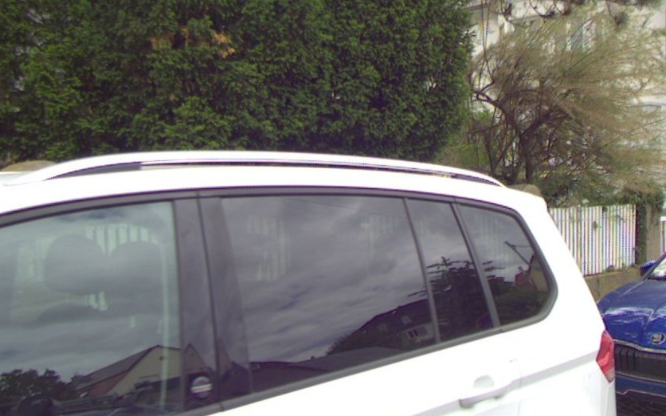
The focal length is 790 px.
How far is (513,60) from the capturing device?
10.3 m

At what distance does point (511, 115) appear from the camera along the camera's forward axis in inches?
413

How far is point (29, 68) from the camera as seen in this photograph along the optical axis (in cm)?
583

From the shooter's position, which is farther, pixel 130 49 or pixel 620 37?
pixel 620 37

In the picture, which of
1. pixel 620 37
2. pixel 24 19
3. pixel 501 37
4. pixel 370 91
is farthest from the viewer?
pixel 501 37

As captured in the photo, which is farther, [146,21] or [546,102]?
[546,102]

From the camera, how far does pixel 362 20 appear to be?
252 inches

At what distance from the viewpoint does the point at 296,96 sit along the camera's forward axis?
626 cm

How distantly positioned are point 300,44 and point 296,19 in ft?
0.77

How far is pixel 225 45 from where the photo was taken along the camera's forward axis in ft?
18.8

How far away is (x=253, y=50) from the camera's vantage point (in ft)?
19.3

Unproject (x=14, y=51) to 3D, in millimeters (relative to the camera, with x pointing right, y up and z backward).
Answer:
(-2507, 1186, -6182)

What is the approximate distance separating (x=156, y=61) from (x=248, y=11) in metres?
0.77

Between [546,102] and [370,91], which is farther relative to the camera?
[546,102]

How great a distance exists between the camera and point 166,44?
5.73 metres

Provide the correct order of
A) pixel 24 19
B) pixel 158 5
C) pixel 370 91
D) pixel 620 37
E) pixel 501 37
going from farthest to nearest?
pixel 501 37, pixel 620 37, pixel 370 91, pixel 24 19, pixel 158 5

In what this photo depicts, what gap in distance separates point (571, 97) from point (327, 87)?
13.2 feet

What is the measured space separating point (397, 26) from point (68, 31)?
2.66 metres

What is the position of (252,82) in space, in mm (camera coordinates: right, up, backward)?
(-633, 944, -6164)

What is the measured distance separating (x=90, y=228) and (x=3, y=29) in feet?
16.1

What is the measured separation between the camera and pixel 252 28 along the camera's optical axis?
617cm

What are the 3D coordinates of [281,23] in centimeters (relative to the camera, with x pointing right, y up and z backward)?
(-38, 132, -587)

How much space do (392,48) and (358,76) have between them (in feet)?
1.39
